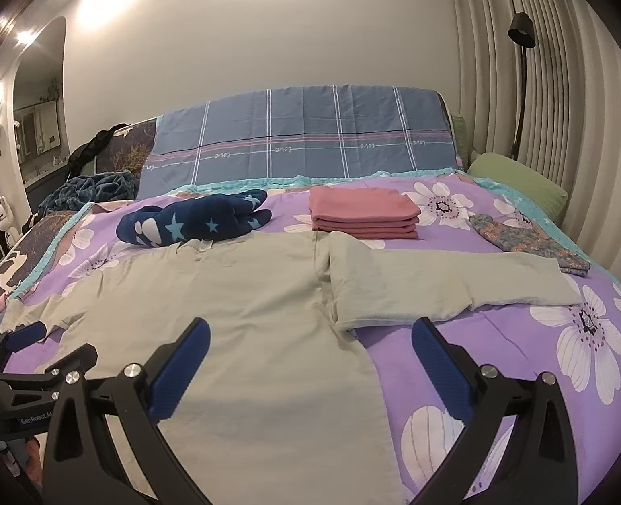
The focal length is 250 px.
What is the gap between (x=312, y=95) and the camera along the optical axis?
38.63 inches

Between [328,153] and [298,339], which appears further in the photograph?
[328,153]

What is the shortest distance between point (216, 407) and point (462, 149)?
145.4 cm

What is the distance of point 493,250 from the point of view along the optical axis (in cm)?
38.2

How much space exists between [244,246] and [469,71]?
164.5cm

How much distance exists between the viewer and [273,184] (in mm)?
906

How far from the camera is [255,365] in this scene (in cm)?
23.2

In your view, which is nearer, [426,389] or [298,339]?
[426,389]

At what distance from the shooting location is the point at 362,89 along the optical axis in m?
0.99

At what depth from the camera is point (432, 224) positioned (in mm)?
535

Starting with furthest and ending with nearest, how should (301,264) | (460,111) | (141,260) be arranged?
(460,111) > (141,260) > (301,264)

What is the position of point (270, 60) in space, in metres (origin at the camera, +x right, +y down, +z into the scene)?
(-0.205, -0.990, 0.981)

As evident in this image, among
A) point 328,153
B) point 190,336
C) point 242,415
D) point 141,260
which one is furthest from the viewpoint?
point 328,153

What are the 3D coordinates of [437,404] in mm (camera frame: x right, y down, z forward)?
(117, 139, 173)

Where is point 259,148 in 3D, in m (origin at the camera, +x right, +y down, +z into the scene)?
(-0.210, -0.432, 0.950)

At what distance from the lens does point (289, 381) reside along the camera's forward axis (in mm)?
214

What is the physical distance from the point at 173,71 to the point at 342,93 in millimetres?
940

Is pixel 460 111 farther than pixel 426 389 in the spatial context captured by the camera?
Yes

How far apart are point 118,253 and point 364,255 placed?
0.59 m

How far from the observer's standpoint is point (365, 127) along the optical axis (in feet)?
3.29

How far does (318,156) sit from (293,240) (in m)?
0.67

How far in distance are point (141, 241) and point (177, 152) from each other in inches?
24.78

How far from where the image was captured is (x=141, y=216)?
476 millimetres
